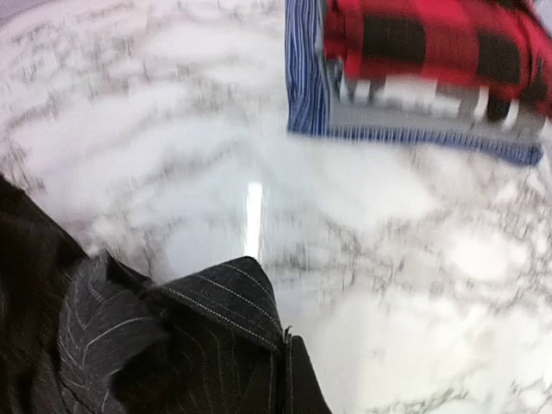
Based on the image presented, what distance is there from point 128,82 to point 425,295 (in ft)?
1.10

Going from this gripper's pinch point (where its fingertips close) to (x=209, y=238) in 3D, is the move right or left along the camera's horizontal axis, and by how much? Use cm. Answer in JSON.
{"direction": "left", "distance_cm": 4.6}

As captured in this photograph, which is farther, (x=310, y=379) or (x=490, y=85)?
(x=490, y=85)

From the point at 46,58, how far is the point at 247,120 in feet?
0.97

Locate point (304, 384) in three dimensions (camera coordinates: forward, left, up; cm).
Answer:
(6.6, -0.9, -4.5)

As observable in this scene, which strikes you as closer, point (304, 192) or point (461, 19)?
point (461, 19)

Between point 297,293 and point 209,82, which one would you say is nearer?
point 297,293

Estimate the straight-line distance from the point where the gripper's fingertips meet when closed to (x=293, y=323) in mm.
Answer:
117

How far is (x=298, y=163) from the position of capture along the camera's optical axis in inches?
9.34

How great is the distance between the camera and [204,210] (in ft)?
0.74

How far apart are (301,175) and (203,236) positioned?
0.296ft

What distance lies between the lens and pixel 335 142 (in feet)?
0.80

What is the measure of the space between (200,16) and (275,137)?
184 mm

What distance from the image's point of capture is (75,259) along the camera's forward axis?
19.5cm

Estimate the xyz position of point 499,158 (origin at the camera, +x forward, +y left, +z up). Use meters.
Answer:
(0.245, -0.243, 0.049)

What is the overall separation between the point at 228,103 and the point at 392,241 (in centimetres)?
18.1

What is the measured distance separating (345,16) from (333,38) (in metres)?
0.01

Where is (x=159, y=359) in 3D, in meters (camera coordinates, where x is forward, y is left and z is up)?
(0.176, 0.075, -0.106)

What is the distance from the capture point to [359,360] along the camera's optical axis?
0.643ft

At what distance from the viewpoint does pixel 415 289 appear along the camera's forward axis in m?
0.21

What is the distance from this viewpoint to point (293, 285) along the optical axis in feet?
0.69

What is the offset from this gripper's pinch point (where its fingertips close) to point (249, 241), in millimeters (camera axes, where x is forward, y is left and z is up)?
(127, 15, 25)

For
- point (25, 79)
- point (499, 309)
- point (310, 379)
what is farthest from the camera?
point (25, 79)

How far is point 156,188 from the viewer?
230mm

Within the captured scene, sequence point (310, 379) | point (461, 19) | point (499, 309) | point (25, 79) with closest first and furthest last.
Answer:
point (310, 379) → point (461, 19) → point (499, 309) → point (25, 79)

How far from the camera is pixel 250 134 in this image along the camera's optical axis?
0.800ft

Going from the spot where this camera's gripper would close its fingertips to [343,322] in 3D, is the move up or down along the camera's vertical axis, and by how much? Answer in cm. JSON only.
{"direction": "down", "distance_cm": 3.5}
